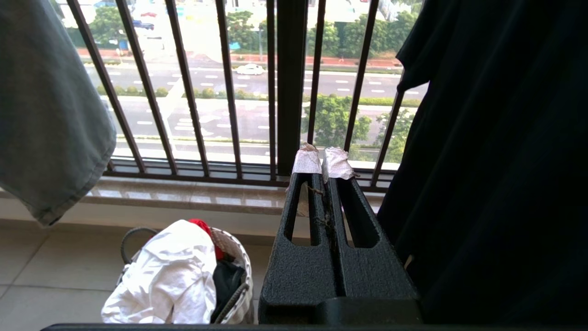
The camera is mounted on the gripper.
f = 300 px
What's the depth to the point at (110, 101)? roughly 1.114 m
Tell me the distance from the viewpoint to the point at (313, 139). roughly 1.163 m
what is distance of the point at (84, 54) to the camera roughly 0.992 m
